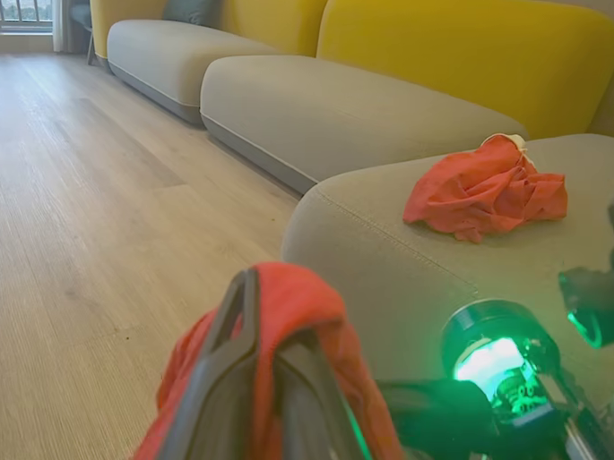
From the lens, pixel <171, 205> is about 4 feet away.
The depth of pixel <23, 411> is 2 feet.
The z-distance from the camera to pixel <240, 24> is 8 feet.
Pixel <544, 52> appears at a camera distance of 5 feet.
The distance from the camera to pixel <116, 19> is 9 feet.
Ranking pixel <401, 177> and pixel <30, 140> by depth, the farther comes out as pixel <30, 140>.
